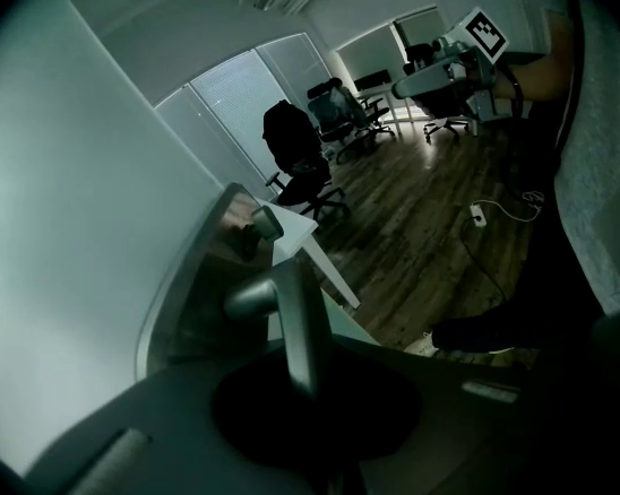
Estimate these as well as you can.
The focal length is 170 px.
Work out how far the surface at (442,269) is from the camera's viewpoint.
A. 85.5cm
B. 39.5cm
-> A. 85.5cm
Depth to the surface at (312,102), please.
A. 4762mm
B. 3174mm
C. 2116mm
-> C. 2116mm
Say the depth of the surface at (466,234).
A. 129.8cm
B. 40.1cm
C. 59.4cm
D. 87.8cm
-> D. 87.8cm
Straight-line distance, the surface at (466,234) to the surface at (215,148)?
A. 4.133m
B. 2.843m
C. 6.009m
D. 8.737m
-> B. 2.843m
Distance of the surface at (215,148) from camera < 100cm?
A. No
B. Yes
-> A. No
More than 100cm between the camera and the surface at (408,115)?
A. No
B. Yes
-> B. Yes
